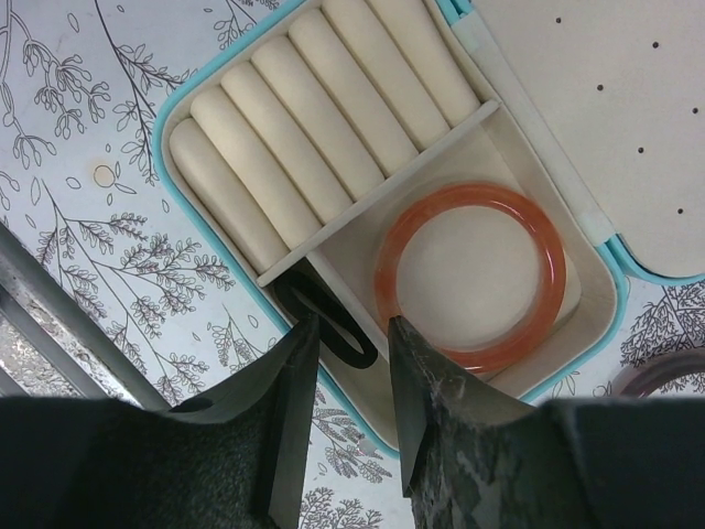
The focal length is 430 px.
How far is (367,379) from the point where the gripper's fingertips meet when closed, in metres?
0.031

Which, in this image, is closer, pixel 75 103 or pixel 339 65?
pixel 339 65

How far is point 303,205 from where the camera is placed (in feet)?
0.489

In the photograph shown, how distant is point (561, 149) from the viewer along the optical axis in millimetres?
144

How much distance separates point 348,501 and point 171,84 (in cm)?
20.1

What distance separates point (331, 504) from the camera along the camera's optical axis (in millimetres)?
207

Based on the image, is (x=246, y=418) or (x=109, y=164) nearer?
(x=246, y=418)

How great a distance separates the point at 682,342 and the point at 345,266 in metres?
0.151

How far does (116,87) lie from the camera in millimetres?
170

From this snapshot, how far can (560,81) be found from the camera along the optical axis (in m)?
0.141

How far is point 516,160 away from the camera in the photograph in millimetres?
154

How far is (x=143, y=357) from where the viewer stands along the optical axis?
7.63 inches

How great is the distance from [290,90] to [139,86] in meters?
0.071

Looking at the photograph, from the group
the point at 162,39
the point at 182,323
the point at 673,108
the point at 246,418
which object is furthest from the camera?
the point at 182,323

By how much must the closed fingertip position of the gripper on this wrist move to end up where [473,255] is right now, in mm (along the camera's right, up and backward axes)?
(47, 24, -21)

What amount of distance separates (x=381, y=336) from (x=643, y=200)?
0.336ft

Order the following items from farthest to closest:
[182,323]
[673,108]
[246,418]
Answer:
[182,323], [673,108], [246,418]

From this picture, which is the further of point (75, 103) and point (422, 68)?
point (75, 103)

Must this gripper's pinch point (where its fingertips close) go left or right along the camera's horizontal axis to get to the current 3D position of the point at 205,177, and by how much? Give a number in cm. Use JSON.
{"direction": "left", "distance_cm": 5.0}

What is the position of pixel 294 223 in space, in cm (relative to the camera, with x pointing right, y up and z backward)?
(-2.1, 1.6, -14.8)

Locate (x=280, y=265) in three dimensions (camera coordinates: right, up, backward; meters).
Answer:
(-0.026, 0.002, -0.147)

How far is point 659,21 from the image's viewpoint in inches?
5.38

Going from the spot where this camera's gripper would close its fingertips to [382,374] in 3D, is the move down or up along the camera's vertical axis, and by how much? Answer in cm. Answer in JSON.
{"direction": "down", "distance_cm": 2.3}

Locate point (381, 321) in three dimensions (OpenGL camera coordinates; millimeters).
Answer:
(10, -20, -168)

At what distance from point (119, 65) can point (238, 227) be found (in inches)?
3.46

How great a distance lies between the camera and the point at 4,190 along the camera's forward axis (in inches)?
7.08

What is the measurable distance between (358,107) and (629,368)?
0.529ft
